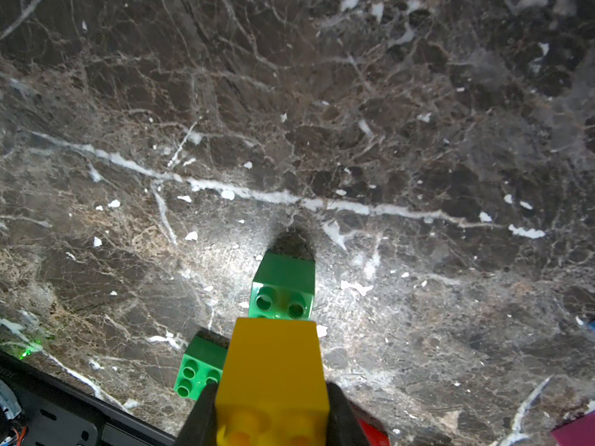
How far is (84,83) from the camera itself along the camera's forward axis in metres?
0.158

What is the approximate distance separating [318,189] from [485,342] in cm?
13.3

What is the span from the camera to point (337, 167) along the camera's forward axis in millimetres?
162

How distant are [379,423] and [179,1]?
272 mm

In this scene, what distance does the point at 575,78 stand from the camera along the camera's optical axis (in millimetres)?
147

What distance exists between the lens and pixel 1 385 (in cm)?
20.7

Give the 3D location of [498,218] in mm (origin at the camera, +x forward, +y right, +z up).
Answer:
(164, 106, 2)

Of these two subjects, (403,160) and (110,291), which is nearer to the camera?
(403,160)

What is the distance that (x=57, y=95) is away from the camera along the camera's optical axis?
6.30 inches

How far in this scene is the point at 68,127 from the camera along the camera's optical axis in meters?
0.164

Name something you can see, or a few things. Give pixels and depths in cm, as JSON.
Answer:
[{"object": "yellow brick", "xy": [270, 388], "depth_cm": 8.1}, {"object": "green brick", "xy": [281, 287], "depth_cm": 14.3}]

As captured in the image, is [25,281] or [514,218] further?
[25,281]

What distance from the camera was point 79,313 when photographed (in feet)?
0.650

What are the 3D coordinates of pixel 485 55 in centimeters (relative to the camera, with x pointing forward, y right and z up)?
(14.6, 8.7, 7.3)

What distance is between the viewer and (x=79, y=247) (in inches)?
7.25

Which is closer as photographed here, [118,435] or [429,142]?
[429,142]

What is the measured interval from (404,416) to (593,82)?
0.201 m
